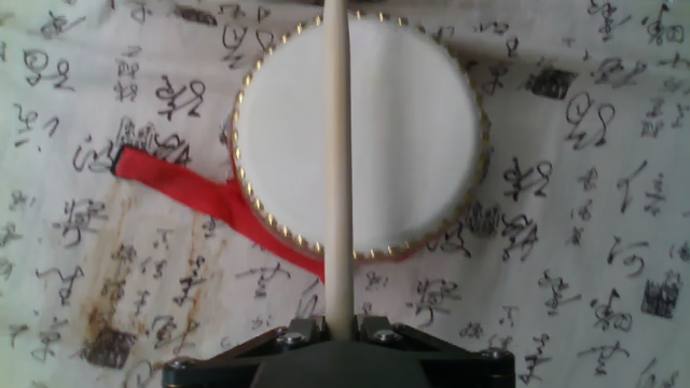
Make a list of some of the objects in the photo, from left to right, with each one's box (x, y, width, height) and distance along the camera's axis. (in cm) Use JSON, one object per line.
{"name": "red strap", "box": [112, 147, 213, 134], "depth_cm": 39.9}
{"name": "white drum", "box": [229, 15, 259, 244], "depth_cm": 30.1}

